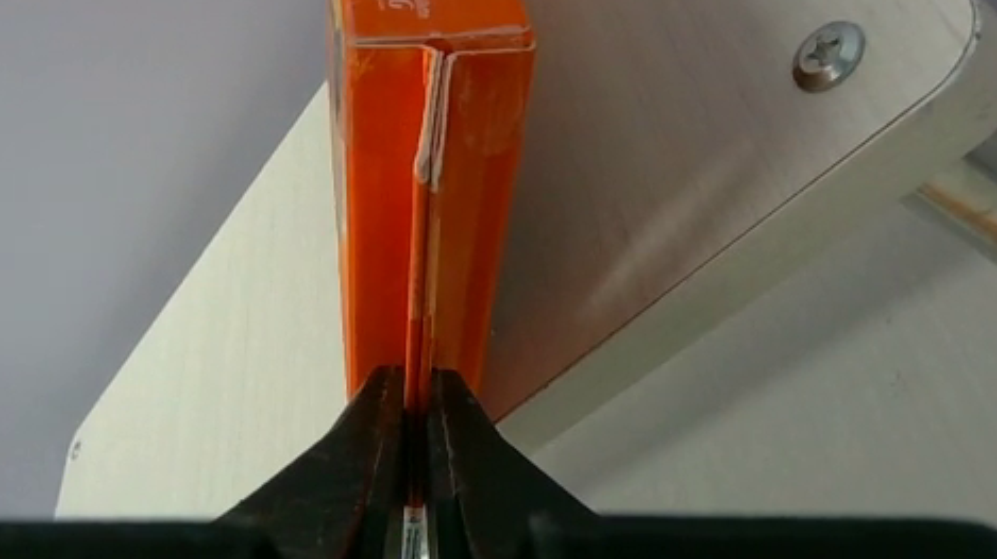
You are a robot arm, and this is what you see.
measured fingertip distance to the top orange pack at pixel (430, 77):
58 millimetres
